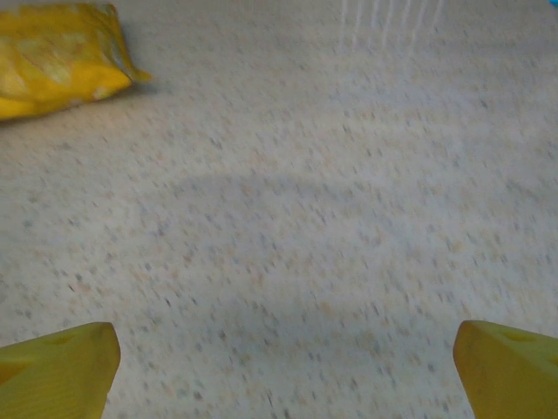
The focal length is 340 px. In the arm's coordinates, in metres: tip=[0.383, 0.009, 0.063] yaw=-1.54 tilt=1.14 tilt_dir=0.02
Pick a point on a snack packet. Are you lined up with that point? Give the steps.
Snack packet: at (57, 57)
Spot straight below the gripper: (284, 385)
Error right in the image ≈ -0.143 m
Error up in the image ≈ 0.182 m
Image right, in the arm's axes = (cos(yaw), sin(yaw)) = (cos(-1.54), sin(-1.54)) = (0.031, -1.000)
Image up, in the arm's axes = (-sin(yaw), cos(yaw)) = (1.000, 0.031)
Move = error right · image right + error up · image up = -0.143 · (0.031, -1.000) + 0.182 · (1.000, 0.031) = (0.178, 0.149) m
Target = tip + move = (0.383, 0.009) + (0.178, 0.149) = (0.561, 0.158) m
Distance to move = √(0.178² + 0.149²) = 0.232 m
Lined up (within 0.02 m)? 0.232 ≥ 0.02, so no
